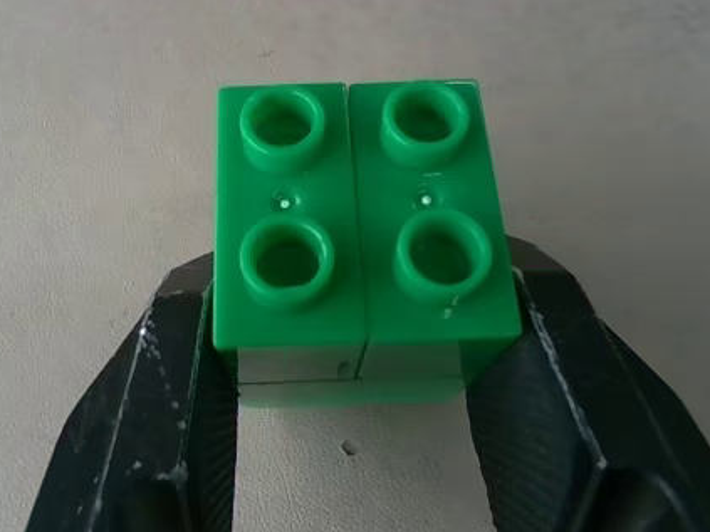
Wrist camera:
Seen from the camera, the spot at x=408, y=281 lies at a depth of 7.1 centimetres.
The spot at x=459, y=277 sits 7.4 centimetres from the camera.
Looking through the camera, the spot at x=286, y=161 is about 7.4 centimetres away.
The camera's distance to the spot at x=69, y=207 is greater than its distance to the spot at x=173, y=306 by 4.1 centimetres.
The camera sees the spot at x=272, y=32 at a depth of 13.1 centimetres.
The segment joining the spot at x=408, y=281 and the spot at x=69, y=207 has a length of 7.5 centimetres.
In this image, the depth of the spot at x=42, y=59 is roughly 12.7 centimetres.
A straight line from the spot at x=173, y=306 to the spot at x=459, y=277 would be 3.2 centimetres long.
